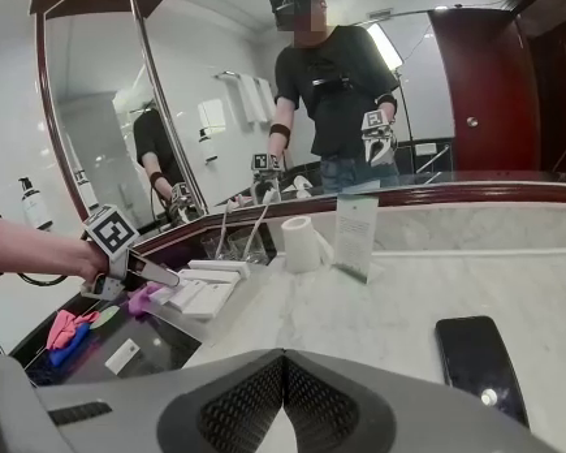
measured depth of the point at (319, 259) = 41 centimetres.
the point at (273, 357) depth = 9 centimetres.
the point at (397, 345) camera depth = 19 centimetres.
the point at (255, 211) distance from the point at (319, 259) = 19 centimetres.
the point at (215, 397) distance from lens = 6 centimetres.
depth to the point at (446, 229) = 30 centimetres.
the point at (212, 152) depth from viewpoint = 95 centimetres.
